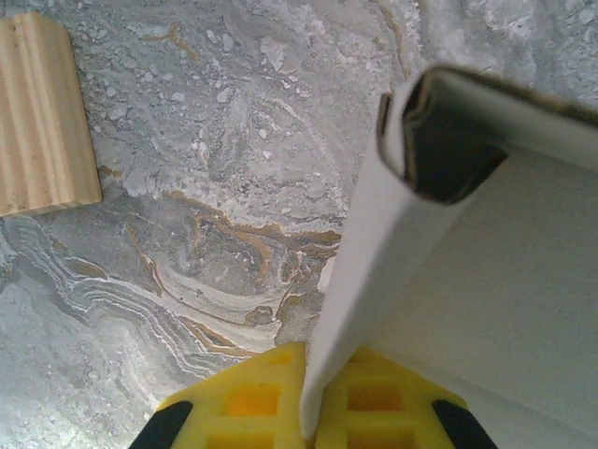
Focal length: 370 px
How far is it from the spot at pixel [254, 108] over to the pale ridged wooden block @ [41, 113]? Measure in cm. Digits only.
6.6
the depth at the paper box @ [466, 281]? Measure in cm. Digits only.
10.6
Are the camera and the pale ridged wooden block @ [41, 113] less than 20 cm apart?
Yes.
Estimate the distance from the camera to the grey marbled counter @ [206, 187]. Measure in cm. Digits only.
12.3
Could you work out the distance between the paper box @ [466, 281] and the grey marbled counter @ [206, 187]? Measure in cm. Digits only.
8.7
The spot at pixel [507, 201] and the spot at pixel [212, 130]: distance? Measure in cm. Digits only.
9.3
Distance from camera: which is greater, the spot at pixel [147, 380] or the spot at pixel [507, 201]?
spot at pixel [147, 380]
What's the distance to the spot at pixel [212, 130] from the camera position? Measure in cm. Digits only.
12.1
